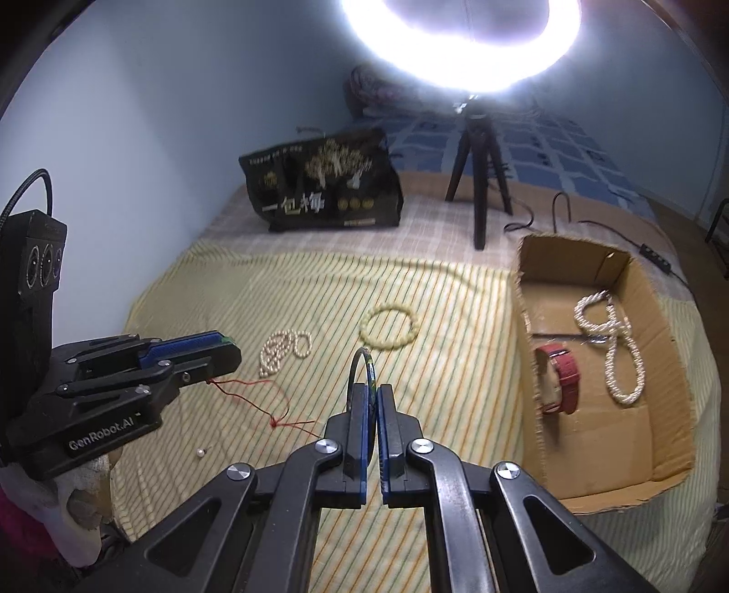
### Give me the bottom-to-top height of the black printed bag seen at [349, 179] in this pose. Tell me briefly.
I'd say 13.3 cm.

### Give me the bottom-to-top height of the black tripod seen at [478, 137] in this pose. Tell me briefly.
Its top is 16.4 cm up.

